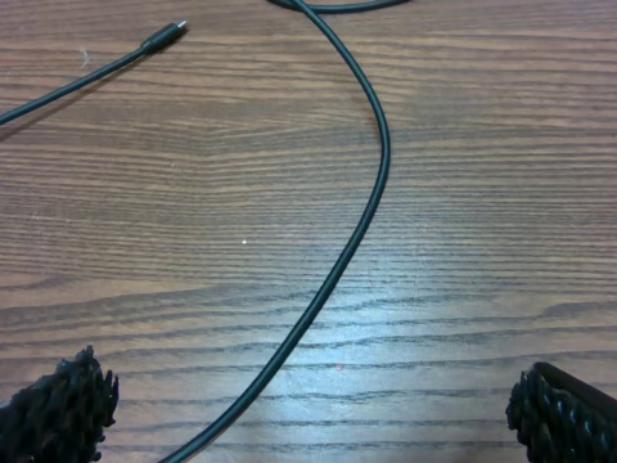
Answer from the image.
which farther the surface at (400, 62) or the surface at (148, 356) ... surface at (400, 62)
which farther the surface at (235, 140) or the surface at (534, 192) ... surface at (235, 140)
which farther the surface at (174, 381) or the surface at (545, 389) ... surface at (174, 381)
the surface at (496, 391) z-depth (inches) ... 6.4
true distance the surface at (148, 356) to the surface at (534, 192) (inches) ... 7.6
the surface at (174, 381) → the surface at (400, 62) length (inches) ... 8.1
